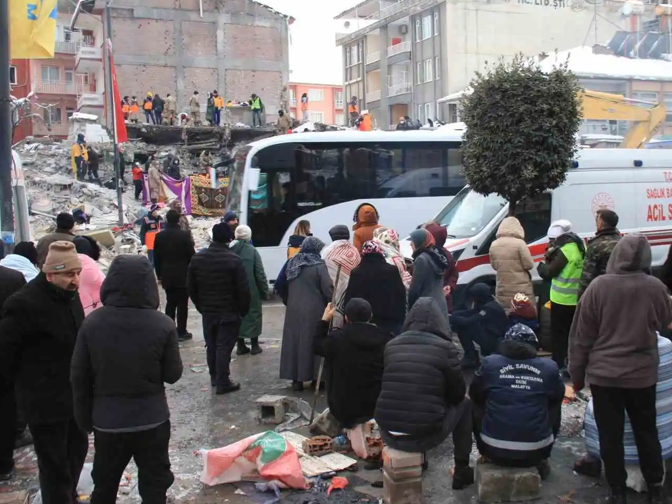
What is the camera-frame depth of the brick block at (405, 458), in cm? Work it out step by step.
Edge pixels: (382, 456), (423, 459)
True span across the line of sight ≈ 28.1 cm
Span in the image = √((423 - 382)² + (459 - 456)²) = 41 px
Focal length ≈ 690 px
Distance = focal length · true span / span in the image = 690 · 28.1 / 41 = 472.9 cm
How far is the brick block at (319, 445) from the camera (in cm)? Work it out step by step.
Edge pixels: (302, 447), (333, 444)
True span across the line of sight ≈ 25.2 cm
Span in the image = √((333 - 302)² + (447 - 444)²) = 31 px
Distance = focal length · true span / span in the image = 690 · 25.2 / 31 = 560.9 cm
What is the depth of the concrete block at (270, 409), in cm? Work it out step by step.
Edge pixels: (257, 407), (286, 407)
True span across the line of sight ≈ 28.1 cm
Span in the image = 286 - 257 = 29 px
Distance = focal length · true span / span in the image = 690 · 28.1 / 29 = 668.6 cm
